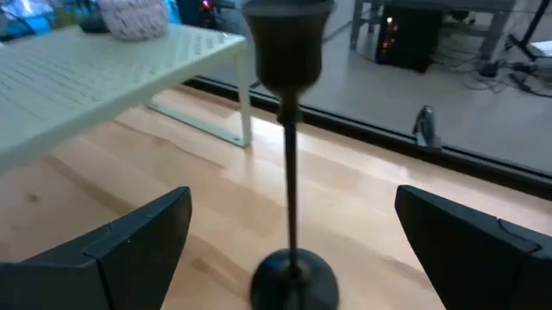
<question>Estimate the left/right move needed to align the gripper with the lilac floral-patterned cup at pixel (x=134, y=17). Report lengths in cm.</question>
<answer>left 14 centimetres</answer>
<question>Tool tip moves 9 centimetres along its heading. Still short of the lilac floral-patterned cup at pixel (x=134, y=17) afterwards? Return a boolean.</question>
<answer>true</answer>
